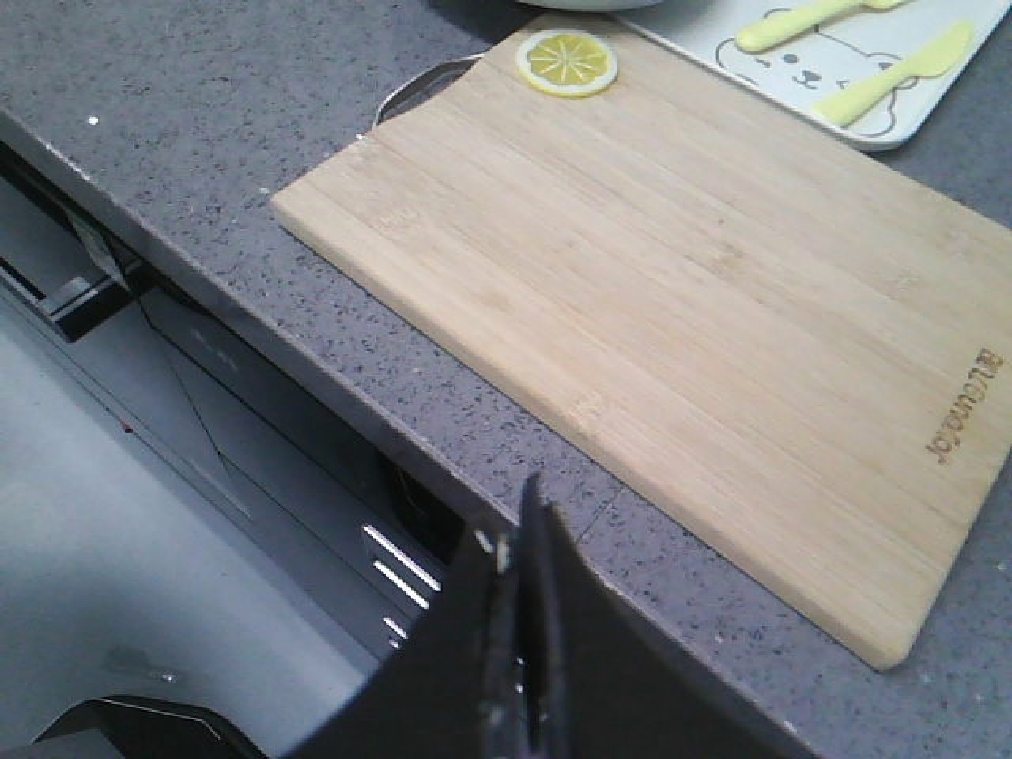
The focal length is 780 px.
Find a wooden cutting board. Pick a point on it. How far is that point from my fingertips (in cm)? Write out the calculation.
Where the fingertips would meet: pixel (521, 574), depth ≈ 11.7 cm
Wooden cutting board: pixel (756, 320), depth ≈ 35.3 cm
Ahead = object depth − fingertip depth = 35.3 − 11.7 = 23.6 cm
Right of the fingertips ≈ 11.2 cm
Down from the fingertips ≈ -5.0 cm
Straight-line distance = √(ahead² + right² + down²) = √(23.6² + 11.2² + (-5.0)²) = 26.6 cm
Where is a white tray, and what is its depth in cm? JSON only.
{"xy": [856, 46], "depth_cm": 49.7}
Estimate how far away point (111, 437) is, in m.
1.21
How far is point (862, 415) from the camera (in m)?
0.33
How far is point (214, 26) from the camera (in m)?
0.47
